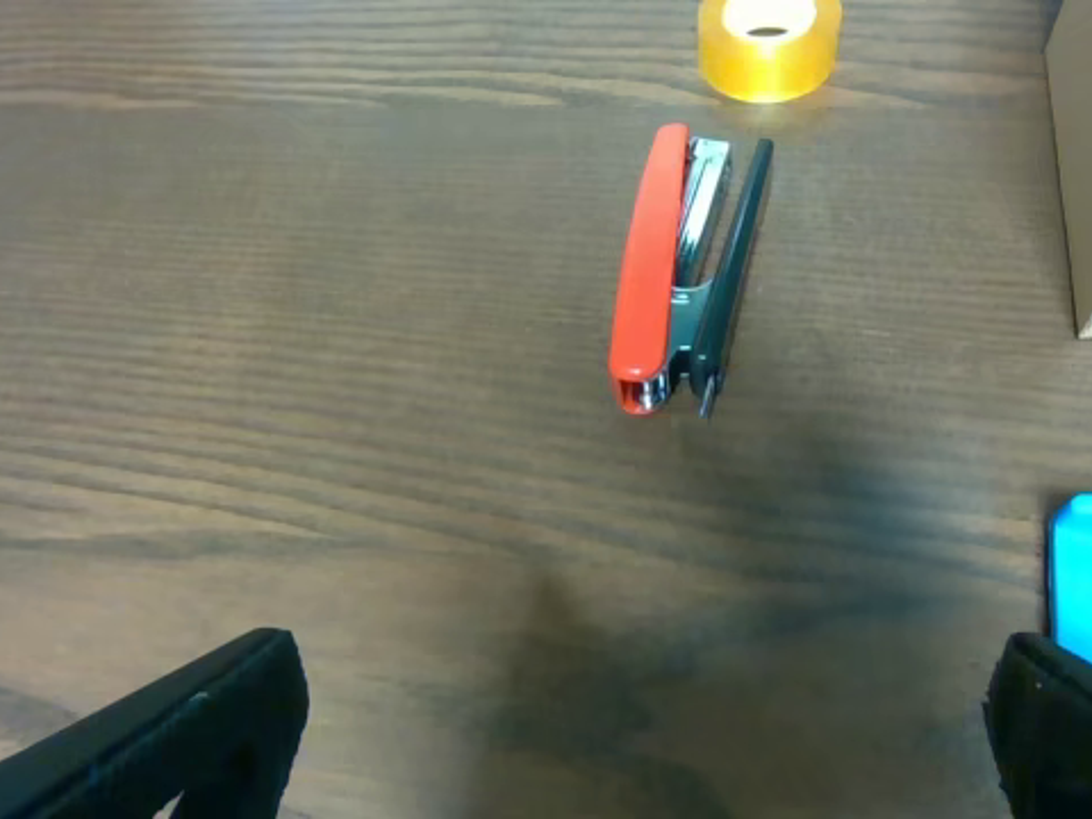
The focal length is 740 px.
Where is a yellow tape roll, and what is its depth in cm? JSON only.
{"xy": [767, 37], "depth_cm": 25.7}
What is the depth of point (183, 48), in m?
0.334
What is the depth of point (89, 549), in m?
0.210
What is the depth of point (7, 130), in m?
0.316
